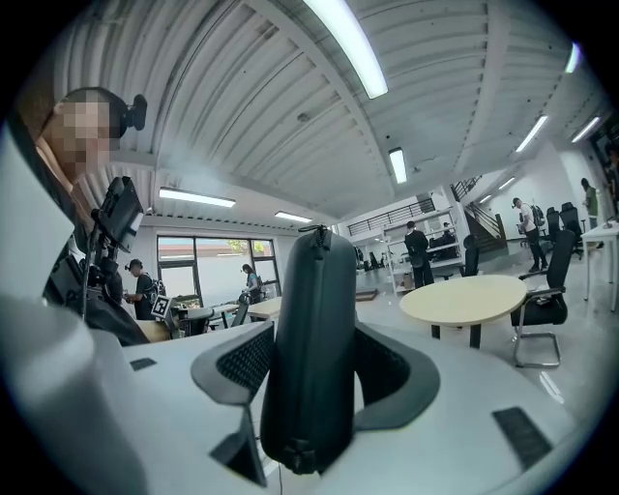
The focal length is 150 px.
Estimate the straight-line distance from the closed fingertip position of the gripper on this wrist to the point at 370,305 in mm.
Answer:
3990

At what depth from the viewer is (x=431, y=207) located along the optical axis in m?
7.388

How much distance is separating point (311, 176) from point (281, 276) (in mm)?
3561

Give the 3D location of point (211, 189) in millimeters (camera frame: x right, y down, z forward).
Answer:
(-1802, -1110, 2217)

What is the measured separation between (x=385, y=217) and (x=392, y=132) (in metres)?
6.114

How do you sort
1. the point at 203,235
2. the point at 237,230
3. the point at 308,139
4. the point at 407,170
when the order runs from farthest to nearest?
the point at 237,230
the point at 203,235
the point at 407,170
the point at 308,139

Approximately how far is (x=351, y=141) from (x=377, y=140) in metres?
0.442

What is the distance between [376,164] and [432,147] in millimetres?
1198

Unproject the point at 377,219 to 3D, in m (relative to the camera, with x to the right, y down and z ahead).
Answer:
(3.433, -1.612, 7.189)

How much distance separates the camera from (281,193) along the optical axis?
113.85 inches

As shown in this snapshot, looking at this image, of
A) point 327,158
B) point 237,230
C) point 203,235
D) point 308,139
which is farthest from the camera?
point 237,230

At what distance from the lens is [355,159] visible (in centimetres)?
228.0

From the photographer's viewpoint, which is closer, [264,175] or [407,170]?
[264,175]

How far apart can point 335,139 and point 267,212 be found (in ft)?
8.257

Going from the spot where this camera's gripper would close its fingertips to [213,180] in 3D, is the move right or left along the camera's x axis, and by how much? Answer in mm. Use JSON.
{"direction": "left", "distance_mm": 1488}

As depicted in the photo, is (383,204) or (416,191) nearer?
(416,191)

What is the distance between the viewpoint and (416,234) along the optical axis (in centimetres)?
275.7

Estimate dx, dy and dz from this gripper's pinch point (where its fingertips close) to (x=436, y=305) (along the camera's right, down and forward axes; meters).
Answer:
(0.917, 0.343, 0.737)

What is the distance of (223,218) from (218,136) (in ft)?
7.992

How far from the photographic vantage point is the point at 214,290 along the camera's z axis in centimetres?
338.0

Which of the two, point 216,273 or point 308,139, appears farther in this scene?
point 216,273

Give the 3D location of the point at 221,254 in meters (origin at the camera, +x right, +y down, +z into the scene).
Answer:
(-2.539, 0.112, 3.771)

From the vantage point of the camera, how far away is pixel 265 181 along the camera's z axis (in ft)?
8.050

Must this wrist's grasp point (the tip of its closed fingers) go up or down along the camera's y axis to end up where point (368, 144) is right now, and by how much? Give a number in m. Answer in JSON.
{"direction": "up", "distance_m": 1.584}

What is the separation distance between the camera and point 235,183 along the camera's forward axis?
2.083 metres

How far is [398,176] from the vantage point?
92.20 inches

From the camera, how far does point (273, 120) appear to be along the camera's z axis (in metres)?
1.340
